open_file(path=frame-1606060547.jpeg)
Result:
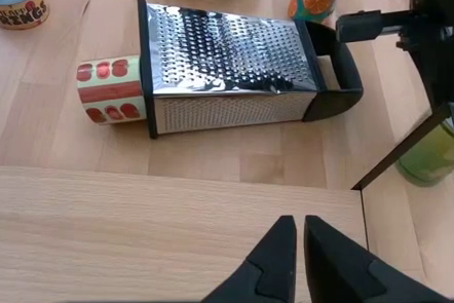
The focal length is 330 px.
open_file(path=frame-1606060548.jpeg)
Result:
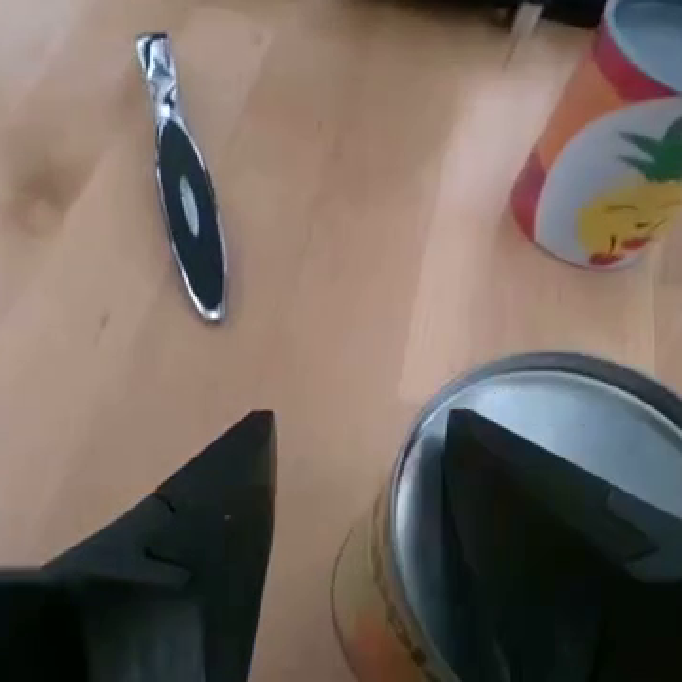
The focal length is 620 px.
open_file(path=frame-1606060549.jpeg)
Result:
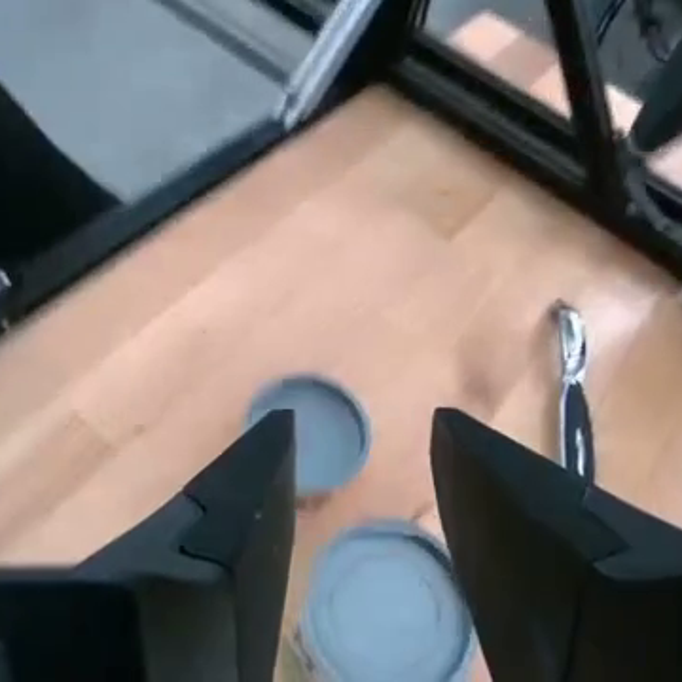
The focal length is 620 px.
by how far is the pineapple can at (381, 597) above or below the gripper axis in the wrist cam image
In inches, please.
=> Estimate: 4.3 inches down.
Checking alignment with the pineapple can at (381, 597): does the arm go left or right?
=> right
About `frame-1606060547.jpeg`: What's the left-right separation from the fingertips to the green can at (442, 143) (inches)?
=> Maybe 5.7 inches to the right.
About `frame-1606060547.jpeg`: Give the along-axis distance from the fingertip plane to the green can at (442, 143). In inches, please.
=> Something like 7.8 inches.
